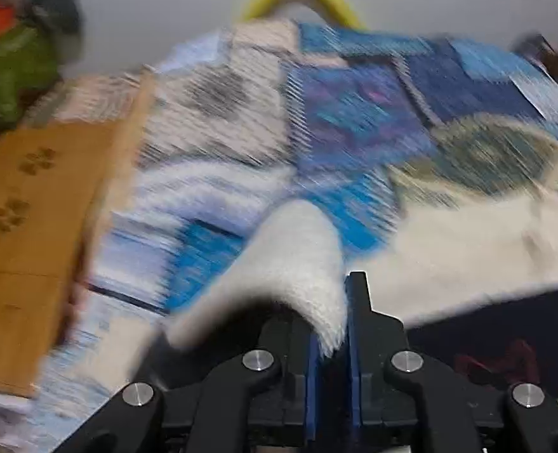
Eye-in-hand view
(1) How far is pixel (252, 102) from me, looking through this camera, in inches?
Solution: 23 inches.
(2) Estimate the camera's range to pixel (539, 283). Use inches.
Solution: 10 inches.
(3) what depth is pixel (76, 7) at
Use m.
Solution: 1.17 meters.
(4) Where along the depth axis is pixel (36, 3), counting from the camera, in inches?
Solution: 41 inches.
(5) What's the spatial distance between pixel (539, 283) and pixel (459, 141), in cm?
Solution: 23 centimeters.
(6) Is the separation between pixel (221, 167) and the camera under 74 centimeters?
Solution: Yes.
